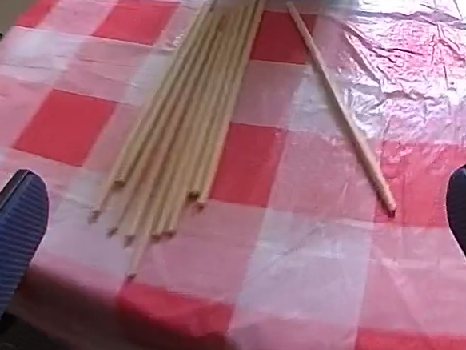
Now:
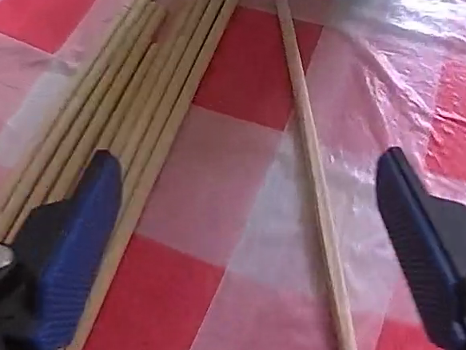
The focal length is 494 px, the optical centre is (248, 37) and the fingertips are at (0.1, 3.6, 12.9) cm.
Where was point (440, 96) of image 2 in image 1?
[392, 40]
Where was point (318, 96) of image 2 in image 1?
[322, 47]
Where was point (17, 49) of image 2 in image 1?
[125, 45]
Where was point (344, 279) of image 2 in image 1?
[357, 125]
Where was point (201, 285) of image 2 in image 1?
[276, 139]
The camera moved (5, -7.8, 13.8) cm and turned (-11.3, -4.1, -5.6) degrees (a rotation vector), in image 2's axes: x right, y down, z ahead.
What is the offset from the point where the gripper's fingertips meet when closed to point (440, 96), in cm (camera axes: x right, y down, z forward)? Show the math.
Match in image 1: (392, 40)
Lens distortion: large, but it has little effect on this depth
With the camera's turn undone = (392, 40) rotated by (11.3, 4.1, 5.6) degrees = (438, -43)
Parallax in y = -43 - 96 = -139 px
Pixels from centre = -43 - 37 = -80 px
Depth = (focal length · move down - pixels from centre · move ahead) / parallax = (494 · (-7.8) - (-80) · 13.8) / (-139) = (-3853.2 - (-1104)) / (-139) = -2749.2 / (-139) = 19.8 cm
Right of the camera ≈ 8.2 cm
Down from the camera ≈ 2.5 cm
Offset = (right, down, depth) - fingertips = (8.2, 2.5, 19.8) - (0.1, 3.6, 12.9) = (8.1, -1.1, 6.9) cm
Between the fingers? no
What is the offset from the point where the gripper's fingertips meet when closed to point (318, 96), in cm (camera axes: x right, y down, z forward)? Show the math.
Match in image 1: (322, 47)
Lens distortion: small
With the camera's turn undone = (322, 47) rotated by (11.3, 4.1, 5.6) degrees = (363, -43)
Parallax in y = -43 - 96 = -139 px
Pixels from centre = -43 - 37 = -80 px
Depth = (focal length · move down - pixels from centre · move ahead) / parallax = (494 · (-7.8) - (-80) · 13.8) / (-139) = (-3853.2 - (-1104)) / (-139) = -2749.2 / (-139) = 19.8 cm
Right of the camera = (x - centre x) · depth / focal length = (318 - 248) · 19.8 / 494 = 2.8 cm
Down from the camera = (y - centre y) · depth / focal length = (96 - 37) · 19.8 / 494 = 2.4 cm
Offset = (right, down, depth) - fingertips = (2.8, 2.4, 19.8) - (0.1, 3.6, 12.9) = (2.7, -1.2, 6.9) cm
Between the fingers? no
